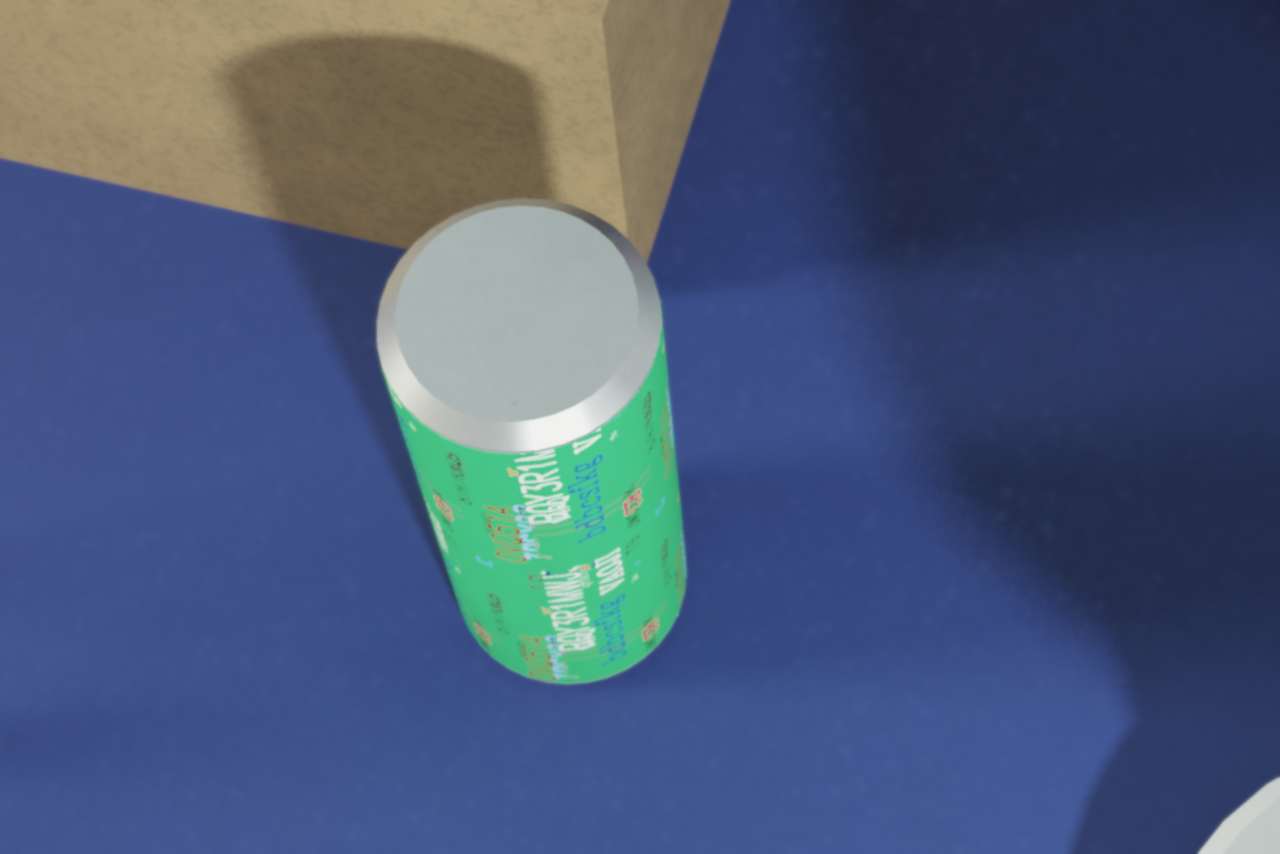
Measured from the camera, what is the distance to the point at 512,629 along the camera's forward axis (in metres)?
0.55

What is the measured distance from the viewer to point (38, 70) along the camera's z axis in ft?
1.96

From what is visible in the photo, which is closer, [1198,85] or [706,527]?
[706,527]

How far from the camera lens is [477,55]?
53.6cm

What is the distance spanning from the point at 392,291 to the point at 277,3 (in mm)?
99

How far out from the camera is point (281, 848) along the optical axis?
1.852 feet

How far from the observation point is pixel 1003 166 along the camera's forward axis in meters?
0.63

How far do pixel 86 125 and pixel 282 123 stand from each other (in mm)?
59

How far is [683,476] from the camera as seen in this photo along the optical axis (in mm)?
598

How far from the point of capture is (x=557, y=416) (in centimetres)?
45.8

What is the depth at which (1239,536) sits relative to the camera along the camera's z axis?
0.58 m

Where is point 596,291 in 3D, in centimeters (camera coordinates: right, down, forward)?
(-0.8, -2.5, 46.8)

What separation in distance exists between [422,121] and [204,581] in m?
0.12

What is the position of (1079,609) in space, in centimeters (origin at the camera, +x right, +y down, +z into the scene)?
(10.0, 4.2, 57.8)

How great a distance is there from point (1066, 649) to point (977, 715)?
0.03 metres

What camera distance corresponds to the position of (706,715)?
0.57 meters

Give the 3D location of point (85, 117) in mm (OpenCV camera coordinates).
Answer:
(-134, -75, 613)

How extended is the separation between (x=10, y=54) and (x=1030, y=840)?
296 mm

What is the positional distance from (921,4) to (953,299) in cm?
8.6
